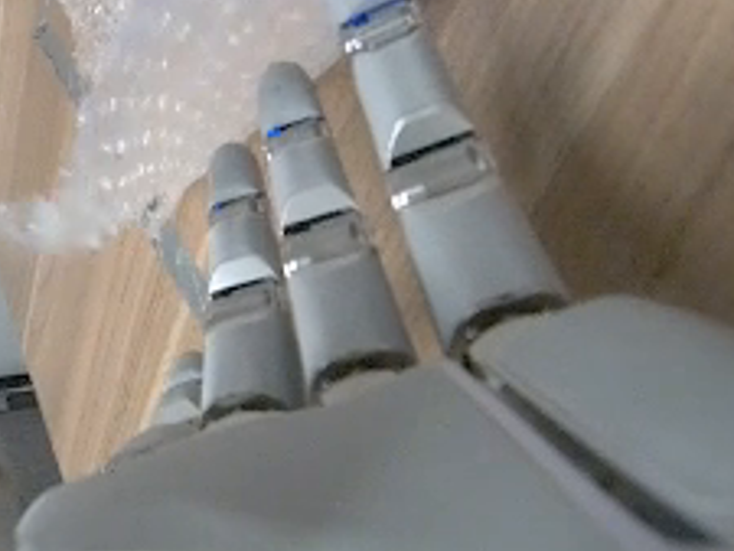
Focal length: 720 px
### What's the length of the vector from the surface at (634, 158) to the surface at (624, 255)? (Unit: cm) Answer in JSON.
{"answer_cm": 1.8}

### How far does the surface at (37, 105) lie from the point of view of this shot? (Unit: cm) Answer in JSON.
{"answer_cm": 44.3}

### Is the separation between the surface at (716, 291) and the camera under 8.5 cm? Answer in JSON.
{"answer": false}

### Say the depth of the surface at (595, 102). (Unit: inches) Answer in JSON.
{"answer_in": 7.1}

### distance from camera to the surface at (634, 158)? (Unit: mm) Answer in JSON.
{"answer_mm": 175}

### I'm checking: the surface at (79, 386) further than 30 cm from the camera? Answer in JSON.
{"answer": true}

